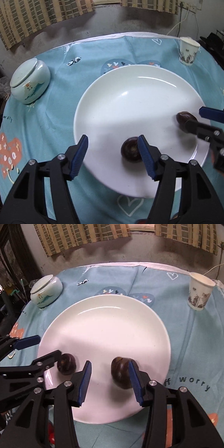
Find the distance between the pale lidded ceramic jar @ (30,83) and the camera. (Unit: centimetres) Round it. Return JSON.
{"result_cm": 19}

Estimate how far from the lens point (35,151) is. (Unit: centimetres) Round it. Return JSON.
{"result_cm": 17}

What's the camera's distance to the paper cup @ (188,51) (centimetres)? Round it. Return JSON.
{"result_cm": 22}

